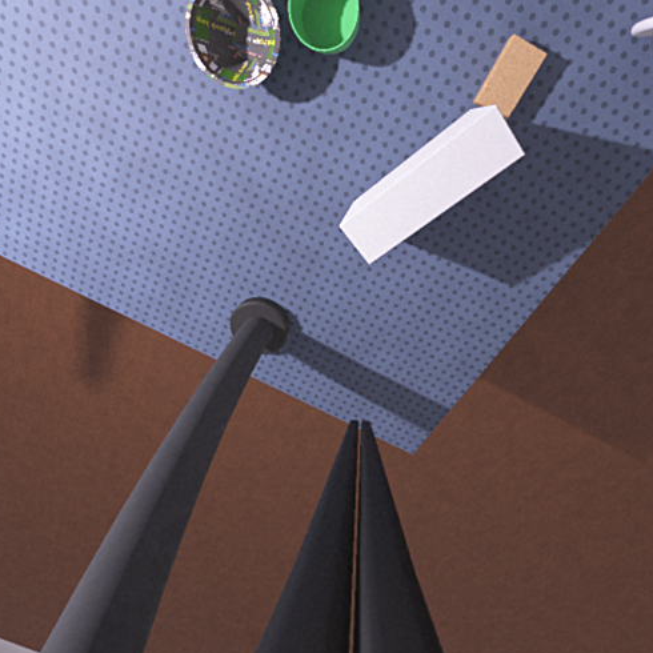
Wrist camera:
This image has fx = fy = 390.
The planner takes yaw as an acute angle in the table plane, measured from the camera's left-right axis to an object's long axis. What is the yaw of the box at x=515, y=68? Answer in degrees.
approx. 65 deg

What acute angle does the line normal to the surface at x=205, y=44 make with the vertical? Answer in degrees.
approx. 59 deg

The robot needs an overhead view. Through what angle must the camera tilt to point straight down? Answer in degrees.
approx. 30 deg

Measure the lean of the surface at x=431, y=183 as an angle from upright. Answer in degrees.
approx. 90 deg

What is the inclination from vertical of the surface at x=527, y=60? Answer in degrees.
approx. 90 deg

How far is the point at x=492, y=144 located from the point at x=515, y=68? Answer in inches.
approx. 5.4 in

